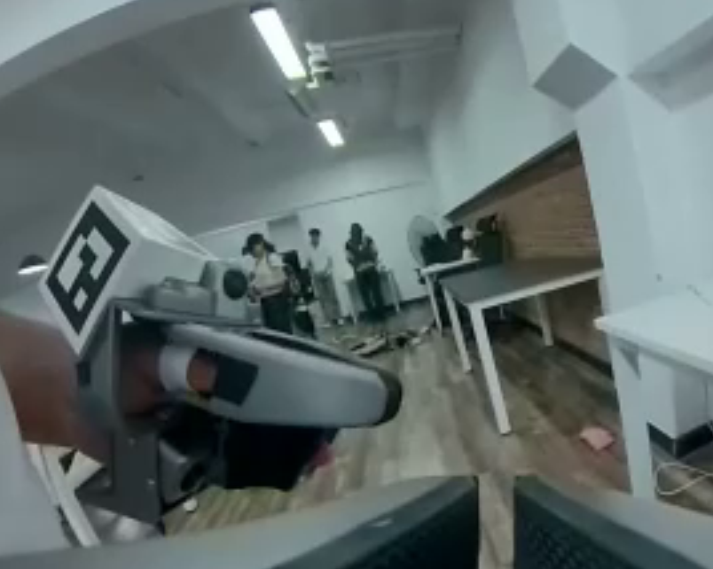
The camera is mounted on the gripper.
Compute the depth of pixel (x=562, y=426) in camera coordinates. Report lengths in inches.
70.7

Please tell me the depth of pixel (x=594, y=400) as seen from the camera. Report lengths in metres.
1.924

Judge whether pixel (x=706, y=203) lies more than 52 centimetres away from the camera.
Yep

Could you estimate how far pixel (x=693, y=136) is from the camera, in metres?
0.988

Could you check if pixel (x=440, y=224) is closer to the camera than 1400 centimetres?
Yep

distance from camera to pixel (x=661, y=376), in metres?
1.212

